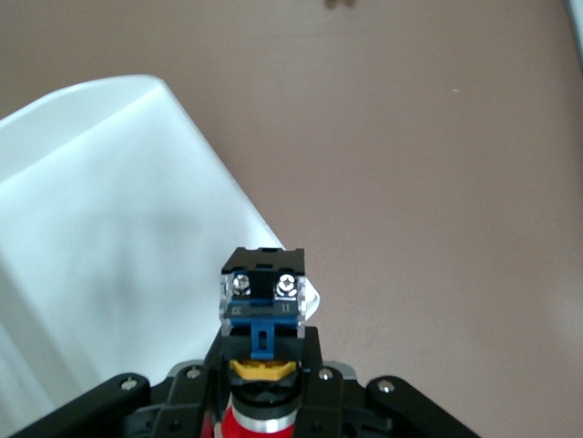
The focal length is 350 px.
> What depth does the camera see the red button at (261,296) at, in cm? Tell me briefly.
The range from the camera to the red button at (261,296) is 12.9 cm.
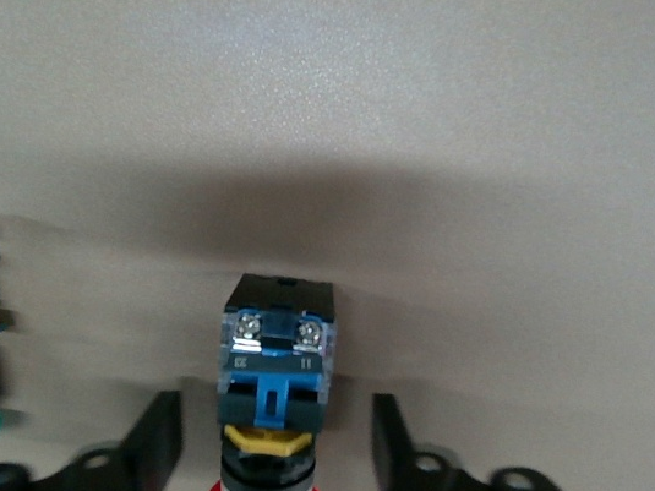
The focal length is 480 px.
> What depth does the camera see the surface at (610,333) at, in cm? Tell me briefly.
The range from the camera to the surface at (610,333) is 16.0 cm.
